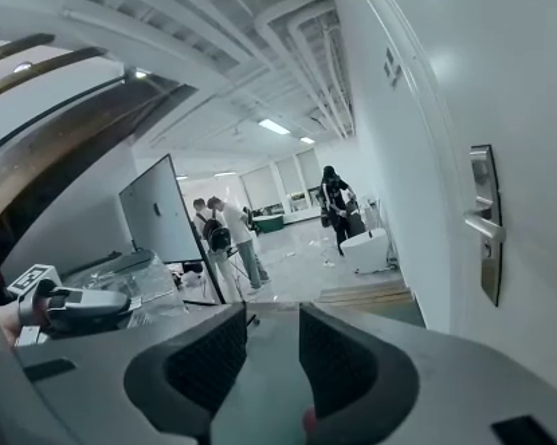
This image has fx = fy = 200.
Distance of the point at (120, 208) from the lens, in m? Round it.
2.01m

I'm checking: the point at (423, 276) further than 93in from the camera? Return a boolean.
False

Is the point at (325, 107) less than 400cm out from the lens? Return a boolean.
True

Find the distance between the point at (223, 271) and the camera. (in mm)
2910mm

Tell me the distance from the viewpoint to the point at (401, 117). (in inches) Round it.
28in

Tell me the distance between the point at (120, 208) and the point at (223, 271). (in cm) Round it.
164cm

